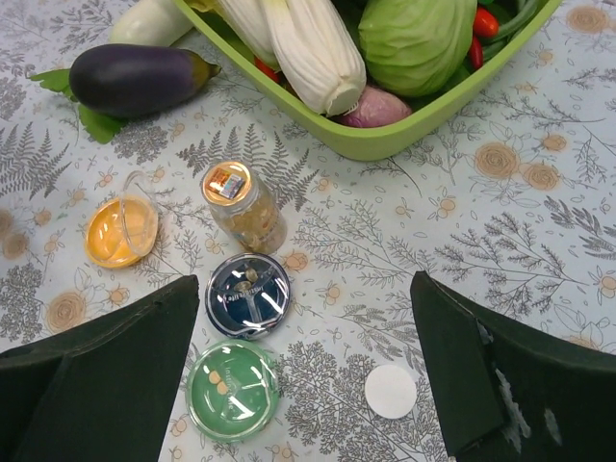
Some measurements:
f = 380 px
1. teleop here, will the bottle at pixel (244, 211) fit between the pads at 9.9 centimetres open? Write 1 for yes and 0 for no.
1
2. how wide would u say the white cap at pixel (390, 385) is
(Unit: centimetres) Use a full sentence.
From the image, the width of the white cap at pixel (390, 385) is estimated at 3.8 centimetres.
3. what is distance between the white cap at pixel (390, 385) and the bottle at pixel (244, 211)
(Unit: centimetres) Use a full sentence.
In the real scene, the white cap at pixel (390, 385) and the bottle at pixel (244, 211) are separated by 17.0 centimetres, point to point.
